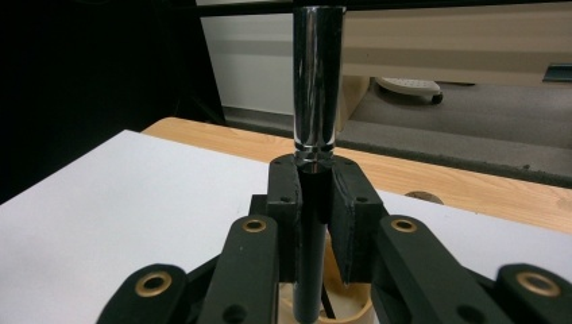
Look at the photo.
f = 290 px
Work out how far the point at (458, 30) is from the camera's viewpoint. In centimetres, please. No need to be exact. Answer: Somewhere near 111 centimetres.
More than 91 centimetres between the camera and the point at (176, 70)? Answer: Yep.
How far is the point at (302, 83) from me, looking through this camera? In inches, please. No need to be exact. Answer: That's 3 inches.
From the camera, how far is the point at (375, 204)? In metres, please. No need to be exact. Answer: Its depth is about 0.07 metres.
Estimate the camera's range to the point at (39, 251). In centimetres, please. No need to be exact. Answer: Around 35 centimetres.
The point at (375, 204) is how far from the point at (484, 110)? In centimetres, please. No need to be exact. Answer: Best guess: 188 centimetres.
